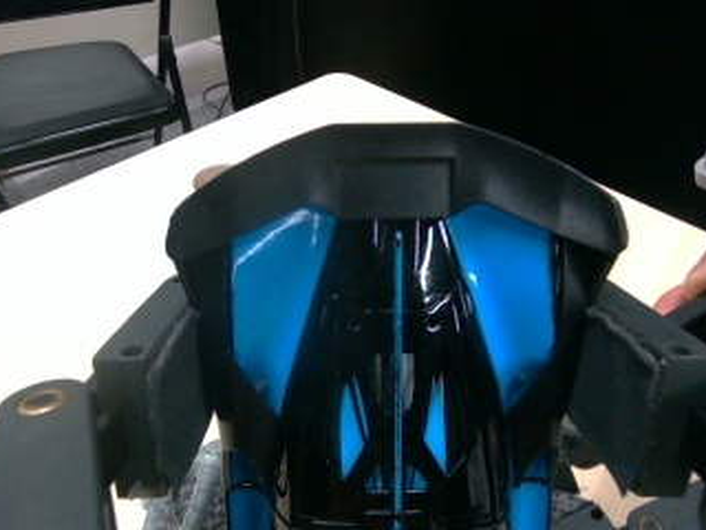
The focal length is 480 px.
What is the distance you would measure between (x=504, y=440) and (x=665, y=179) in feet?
3.15

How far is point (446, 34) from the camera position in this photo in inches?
41.94

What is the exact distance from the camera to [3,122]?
86.6 centimetres

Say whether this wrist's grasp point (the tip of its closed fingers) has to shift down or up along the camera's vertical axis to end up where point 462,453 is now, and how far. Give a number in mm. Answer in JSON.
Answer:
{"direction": "down", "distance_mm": 21}

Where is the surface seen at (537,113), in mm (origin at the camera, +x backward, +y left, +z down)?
(-988, -375, -309)

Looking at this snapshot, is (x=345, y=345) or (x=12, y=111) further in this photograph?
(x=12, y=111)

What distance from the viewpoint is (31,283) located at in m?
0.32

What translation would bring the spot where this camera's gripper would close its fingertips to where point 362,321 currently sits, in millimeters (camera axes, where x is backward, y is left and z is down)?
(43, 4, 1)

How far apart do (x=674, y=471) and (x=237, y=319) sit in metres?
0.06

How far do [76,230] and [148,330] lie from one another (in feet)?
1.14

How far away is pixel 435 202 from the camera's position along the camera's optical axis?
2.66 inches

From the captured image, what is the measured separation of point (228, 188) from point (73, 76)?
117.8 centimetres

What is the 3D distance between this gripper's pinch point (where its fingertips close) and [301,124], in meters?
0.42

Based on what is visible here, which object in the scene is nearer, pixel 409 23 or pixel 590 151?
pixel 590 151

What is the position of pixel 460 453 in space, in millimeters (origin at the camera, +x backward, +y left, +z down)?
(-73, -16, 29)

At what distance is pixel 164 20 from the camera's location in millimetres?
958

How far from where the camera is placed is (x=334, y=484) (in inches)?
2.92

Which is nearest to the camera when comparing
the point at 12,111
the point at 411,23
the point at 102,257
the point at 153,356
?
the point at 153,356

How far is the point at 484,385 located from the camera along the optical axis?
0.07 metres

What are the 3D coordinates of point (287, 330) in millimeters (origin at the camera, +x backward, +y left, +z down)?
(-73, 10, 10)

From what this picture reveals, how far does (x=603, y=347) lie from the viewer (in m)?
0.07

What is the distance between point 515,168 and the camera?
6.7 centimetres

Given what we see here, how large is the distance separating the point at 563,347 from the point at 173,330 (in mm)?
58

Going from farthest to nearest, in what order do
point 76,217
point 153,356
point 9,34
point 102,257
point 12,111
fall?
point 9,34, point 12,111, point 76,217, point 102,257, point 153,356

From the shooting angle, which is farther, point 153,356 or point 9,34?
point 9,34

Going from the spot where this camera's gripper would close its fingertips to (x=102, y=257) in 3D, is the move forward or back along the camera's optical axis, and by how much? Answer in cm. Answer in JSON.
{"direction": "forward", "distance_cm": 23.0}

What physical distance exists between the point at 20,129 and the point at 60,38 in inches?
24.57
